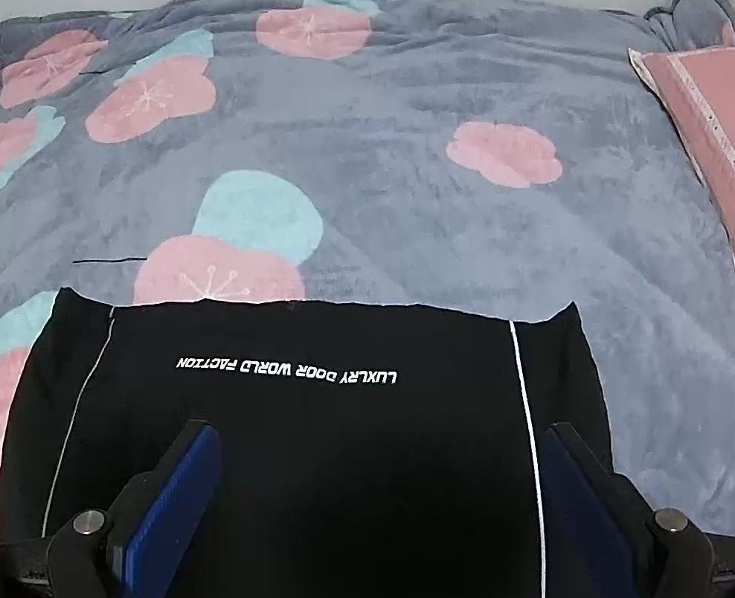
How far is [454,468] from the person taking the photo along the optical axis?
1.049 ft

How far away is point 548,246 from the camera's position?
20.32 inches

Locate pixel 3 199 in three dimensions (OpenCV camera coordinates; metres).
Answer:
(-0.623, -0.168, 0.583)

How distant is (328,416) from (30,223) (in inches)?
22.41

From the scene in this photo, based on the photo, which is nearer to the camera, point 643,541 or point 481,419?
point 643,541

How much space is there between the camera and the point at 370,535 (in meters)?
0.302

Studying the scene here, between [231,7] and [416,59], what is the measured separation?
0.426 metres

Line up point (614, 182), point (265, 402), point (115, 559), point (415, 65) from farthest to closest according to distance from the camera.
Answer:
point (415, 65)
point (614, 182)
point (265, 402)
point (115, 559)

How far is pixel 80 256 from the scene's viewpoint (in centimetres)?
52.3

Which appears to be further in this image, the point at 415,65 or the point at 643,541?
the point at 415,65

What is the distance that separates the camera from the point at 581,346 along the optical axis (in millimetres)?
359

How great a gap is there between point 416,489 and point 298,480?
0.087 metres

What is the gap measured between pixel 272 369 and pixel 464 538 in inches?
7.67

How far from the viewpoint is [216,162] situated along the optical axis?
1.958ft

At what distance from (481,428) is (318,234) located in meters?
0.304

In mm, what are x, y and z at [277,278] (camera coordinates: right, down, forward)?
(-101, -22, 505)

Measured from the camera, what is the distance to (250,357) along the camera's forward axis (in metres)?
0.357

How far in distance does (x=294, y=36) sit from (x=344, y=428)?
727mm

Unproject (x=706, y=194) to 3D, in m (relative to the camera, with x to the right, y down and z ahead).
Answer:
(0.518, -0.162, 0.548)

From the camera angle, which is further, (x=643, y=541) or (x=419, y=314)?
(x=419, y=314)

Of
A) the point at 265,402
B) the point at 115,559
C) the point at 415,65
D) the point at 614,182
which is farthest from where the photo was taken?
the point at 415,65

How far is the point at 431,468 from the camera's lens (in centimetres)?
31.9

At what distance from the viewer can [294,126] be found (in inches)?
24.67
